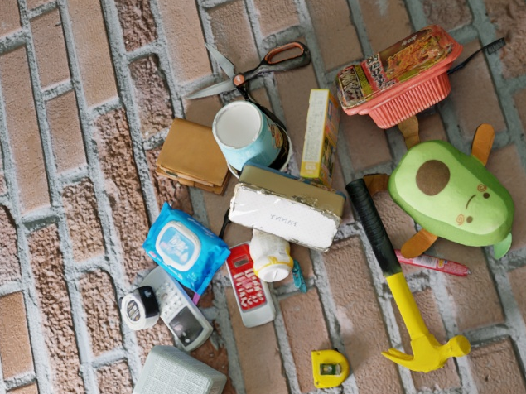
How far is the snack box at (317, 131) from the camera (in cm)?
118.5
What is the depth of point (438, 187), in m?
1.069
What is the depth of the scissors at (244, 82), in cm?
127.5
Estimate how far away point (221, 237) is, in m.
1.246
